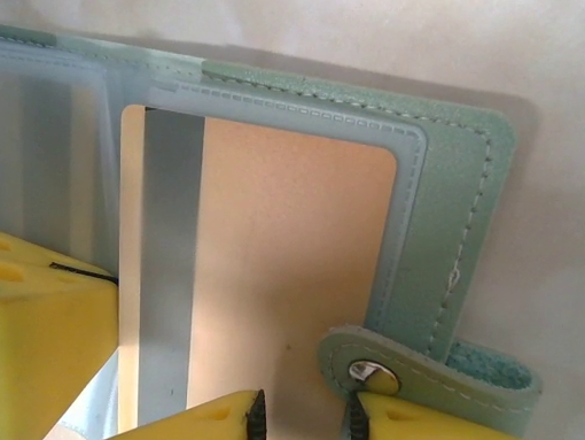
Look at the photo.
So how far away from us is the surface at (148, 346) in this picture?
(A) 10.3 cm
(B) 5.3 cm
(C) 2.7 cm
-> A
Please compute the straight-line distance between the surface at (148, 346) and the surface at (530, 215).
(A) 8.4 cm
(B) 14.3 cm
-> A
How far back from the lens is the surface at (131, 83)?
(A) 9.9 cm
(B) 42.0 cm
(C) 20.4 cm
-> A
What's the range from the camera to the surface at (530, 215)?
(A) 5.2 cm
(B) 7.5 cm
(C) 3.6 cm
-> B
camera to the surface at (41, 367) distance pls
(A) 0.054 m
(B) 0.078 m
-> B
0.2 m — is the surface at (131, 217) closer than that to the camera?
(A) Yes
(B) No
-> A
